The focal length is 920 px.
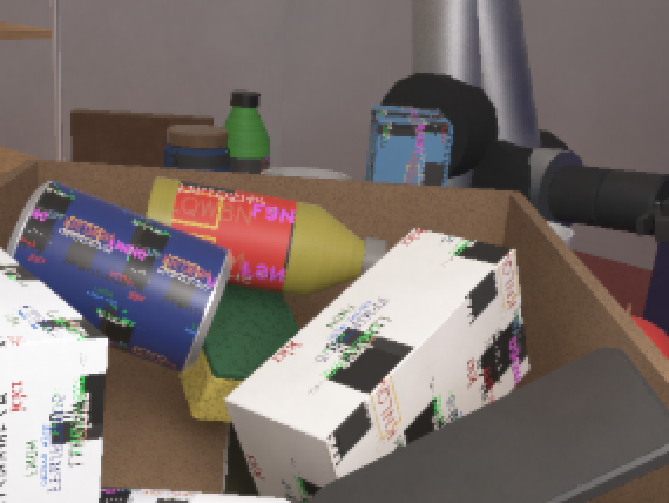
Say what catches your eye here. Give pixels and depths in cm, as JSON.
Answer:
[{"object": "bottle", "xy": [266, 236], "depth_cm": 55.6}, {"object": "can", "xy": [123, 273], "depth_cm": 47.0}]

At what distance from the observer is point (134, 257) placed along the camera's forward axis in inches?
18.66

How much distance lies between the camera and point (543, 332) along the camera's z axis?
2.031ft

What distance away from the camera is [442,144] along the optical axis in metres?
0.784

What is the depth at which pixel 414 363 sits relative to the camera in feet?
1.423

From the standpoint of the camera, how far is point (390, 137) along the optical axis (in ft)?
2.563

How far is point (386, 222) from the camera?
0.761m
